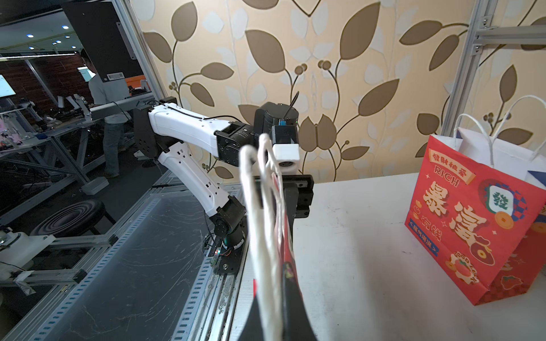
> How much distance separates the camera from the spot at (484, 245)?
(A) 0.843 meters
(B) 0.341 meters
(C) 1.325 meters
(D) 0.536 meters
(B) 0.341 meters
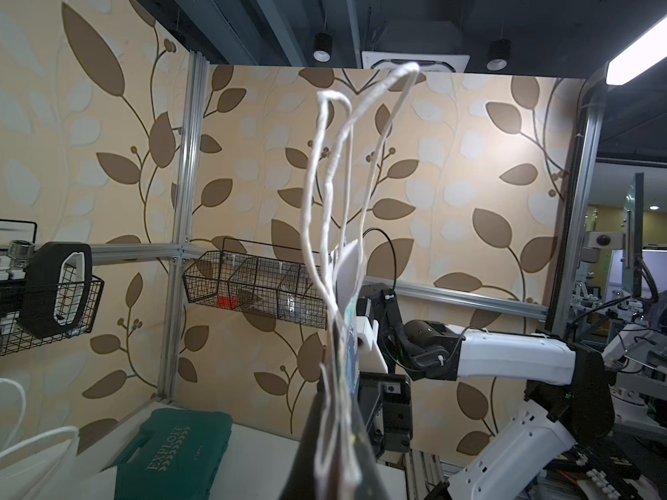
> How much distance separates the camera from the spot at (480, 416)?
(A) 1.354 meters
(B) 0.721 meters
(B) 0.721 meters
